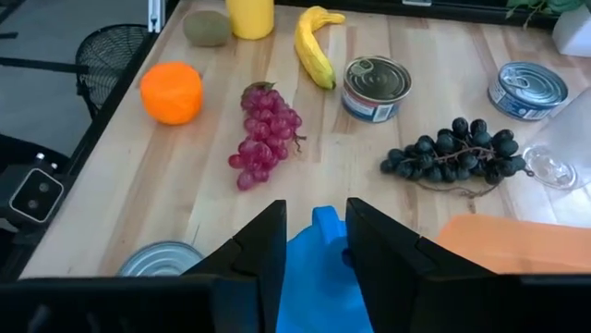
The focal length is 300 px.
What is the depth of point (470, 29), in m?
0.52
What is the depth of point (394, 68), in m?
0.39
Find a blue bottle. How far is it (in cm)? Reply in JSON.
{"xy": [320, 306], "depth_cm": 11.3}
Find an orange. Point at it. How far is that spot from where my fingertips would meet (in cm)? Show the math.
Where the fingertips would meet: pixel (322, 215), depth ≈ 10.9 cm
Orange: pixel (171, 89), depth ≈ 34.4 cm
Ahead = object depth - fingertip depth = 34.4 - 10.9 = 23.5 cm
Right of the fingertips ≈ -15.1 cm
Down from the fingertips ≈ -10.4 cm
Straight-line distance = sqrt(ahead^2 + right^2 + down^2) = sqrt(23.5^2 + (-15.1)^2 + (-10.4)^2) = 29.8 cm
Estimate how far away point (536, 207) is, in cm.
33.6
